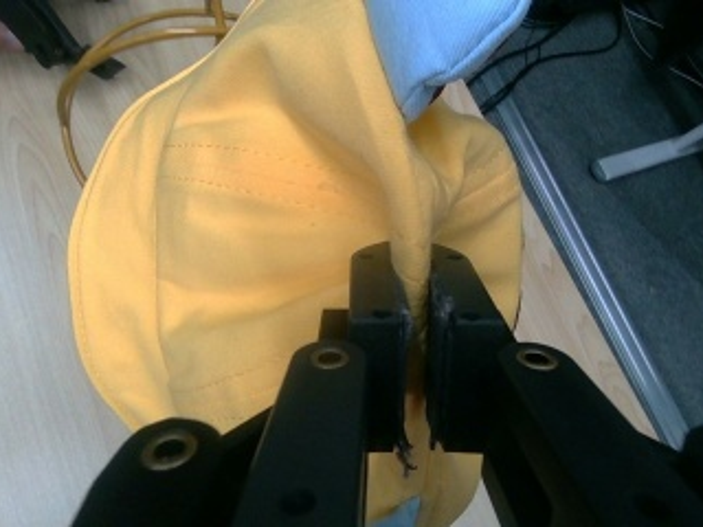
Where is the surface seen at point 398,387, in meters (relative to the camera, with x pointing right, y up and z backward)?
(0.008, -0.021, -0.082)

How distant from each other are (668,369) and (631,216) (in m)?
0.463

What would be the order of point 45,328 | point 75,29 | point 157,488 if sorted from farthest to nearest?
point 75,29 > point 45,328 > point 157,488

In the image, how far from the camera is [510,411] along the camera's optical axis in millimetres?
68

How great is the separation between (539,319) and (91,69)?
20.18 inches

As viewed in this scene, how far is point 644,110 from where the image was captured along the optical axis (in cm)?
161.5

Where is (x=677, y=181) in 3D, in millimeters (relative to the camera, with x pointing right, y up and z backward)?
(1080, 273, -1555)

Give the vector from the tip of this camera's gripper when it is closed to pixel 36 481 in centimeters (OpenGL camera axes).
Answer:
(-24.1, -15.4, -23.8)

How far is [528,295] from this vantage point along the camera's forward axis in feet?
1.700

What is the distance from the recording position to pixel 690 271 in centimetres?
144.5

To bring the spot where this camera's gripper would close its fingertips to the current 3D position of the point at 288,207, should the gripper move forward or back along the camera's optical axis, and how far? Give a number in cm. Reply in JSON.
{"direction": "forward", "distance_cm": 2.2}

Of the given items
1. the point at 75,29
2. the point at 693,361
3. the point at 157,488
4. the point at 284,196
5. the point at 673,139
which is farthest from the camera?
the point at 673,139

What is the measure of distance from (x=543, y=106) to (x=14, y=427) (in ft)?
5.066

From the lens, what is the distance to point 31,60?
0.444 meters

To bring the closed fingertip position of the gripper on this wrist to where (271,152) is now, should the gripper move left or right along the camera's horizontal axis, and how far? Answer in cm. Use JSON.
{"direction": "left", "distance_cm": 3.2}

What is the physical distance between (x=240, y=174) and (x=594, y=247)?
143.5 cm

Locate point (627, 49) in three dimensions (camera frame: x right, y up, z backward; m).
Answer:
(0.991, 0.770, -1.688)

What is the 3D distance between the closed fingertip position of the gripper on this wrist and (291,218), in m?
0.040

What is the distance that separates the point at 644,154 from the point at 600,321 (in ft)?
1.956

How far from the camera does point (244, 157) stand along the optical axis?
136 mm

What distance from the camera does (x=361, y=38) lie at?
94 mm

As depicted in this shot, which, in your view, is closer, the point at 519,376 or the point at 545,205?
the point at 519,376

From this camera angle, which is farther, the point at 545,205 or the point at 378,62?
the point at 545,205

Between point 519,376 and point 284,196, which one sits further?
point 284,196

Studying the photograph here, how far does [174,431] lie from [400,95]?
0.226ft

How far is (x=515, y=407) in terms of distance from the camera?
2.62 inches

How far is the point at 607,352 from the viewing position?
52.4cm
